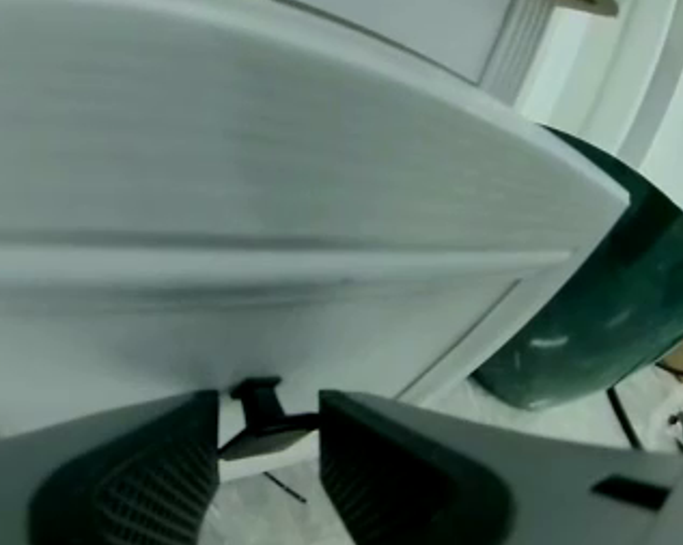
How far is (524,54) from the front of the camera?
18.9 centimetres

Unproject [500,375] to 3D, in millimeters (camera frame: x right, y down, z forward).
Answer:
(471, 304, 932)

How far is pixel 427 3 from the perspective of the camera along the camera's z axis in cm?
13.7

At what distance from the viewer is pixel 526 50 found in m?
0.188

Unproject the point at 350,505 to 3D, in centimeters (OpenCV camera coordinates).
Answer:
(0.5, 7.1, 9.1)

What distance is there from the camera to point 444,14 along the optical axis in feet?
0.479

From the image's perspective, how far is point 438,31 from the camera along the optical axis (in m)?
0.152

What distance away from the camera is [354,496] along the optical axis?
3.46 inches

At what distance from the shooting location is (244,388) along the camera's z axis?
107mm

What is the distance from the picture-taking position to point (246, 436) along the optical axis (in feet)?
0.323

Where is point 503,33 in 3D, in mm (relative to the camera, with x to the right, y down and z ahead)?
(109, -145, 170)

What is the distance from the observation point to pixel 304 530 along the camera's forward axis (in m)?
0.496

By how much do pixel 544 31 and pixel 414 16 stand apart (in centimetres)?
11.9
